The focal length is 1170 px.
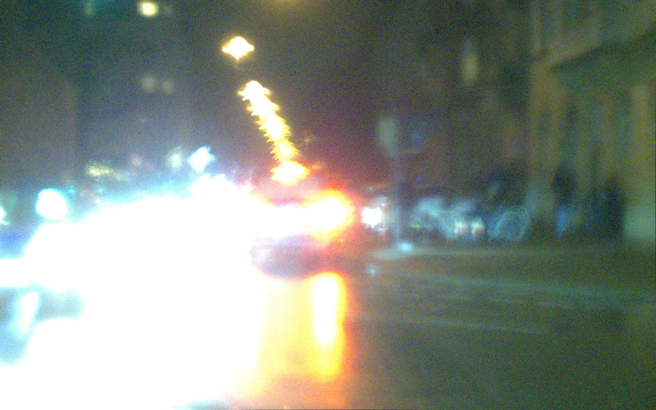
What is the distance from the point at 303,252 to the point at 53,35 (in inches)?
2137

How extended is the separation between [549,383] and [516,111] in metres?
35.6

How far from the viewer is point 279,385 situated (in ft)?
28.4

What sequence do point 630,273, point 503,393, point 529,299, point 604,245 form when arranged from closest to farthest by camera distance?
point 503,393
point 529,299
point 630,273
point 604,245

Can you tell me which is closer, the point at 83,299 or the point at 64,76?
the point at 83,299

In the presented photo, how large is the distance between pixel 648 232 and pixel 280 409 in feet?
70.7

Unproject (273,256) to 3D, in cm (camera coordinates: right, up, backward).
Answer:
(-105, -112, -2352)

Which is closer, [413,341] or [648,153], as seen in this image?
[413,341]

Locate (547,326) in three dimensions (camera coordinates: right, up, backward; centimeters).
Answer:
(245, -138, -1296)

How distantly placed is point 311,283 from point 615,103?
11.1 metres

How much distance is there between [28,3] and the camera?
213 feet

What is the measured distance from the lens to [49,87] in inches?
2682

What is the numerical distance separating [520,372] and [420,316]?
4.15m

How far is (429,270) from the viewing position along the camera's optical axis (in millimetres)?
20890

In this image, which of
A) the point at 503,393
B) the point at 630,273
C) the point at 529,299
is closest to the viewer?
the point at 503,393

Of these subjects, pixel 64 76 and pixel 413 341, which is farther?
pixel 64 76

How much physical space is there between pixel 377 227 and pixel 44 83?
42222 mm

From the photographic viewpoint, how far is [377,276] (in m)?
31.3

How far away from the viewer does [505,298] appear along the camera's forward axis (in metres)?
16.3

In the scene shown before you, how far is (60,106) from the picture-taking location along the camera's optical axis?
6882 cm

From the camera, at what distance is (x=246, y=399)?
25.8 ft

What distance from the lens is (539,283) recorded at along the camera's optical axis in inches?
711

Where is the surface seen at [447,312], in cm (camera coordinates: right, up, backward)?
(143, -131, -1378)
